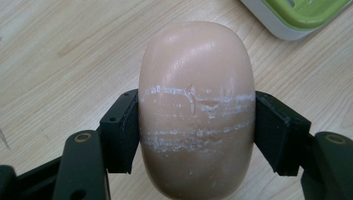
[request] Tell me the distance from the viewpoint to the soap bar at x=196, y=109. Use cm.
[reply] 7.3 cm.
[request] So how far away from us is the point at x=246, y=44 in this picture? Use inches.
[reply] 6.8 in.
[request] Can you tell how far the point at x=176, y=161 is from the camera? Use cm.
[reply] 7.7 cm.
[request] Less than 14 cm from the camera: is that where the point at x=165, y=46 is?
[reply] Yes.
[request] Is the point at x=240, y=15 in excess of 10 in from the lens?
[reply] No.
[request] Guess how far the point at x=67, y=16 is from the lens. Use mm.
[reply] 181 mm.
